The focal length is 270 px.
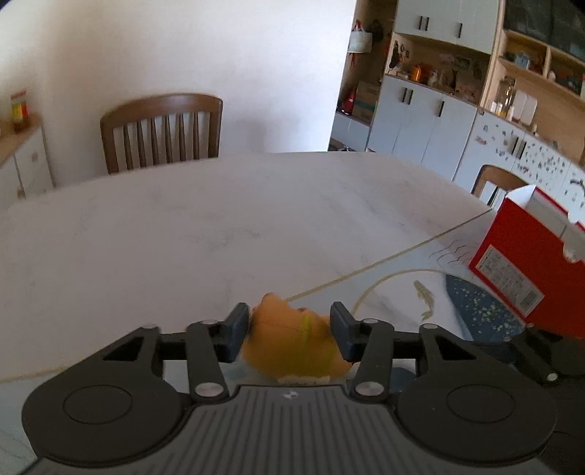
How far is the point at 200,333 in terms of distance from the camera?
9.5 cm

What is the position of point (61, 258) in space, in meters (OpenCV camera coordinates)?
(-0.240, 0.016, 0.214)

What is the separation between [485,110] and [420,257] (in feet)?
6.569

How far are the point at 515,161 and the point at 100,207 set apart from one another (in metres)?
2.199

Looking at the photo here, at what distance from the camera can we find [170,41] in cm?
69.4

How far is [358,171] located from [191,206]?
1.013 ft

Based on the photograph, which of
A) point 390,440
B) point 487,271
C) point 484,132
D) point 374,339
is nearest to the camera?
point 390,440

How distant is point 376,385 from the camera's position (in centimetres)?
6.0

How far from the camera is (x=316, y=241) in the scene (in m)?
0.299

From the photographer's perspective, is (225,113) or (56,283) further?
(225,113)

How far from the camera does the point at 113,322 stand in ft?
0.587

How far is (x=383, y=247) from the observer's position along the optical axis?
0.310 metres

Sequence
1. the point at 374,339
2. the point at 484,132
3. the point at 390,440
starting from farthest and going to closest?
the point at 484,132
the point at 374,339
the point at 390,440

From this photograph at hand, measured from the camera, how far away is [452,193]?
505 mm

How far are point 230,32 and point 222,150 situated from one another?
0.500 meters

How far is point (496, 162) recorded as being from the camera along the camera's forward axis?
4.990 feet

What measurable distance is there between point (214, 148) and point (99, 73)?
54.9 cm

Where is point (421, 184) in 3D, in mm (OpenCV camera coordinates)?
(264, -116, 500)

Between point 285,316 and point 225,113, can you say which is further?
point 225,113

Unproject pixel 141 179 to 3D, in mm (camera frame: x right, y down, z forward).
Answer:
(-219, -93, 354)

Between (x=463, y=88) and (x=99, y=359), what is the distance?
2594 mm

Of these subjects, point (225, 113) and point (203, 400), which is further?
point (225, 113)

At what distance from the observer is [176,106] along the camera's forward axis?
2.662ft
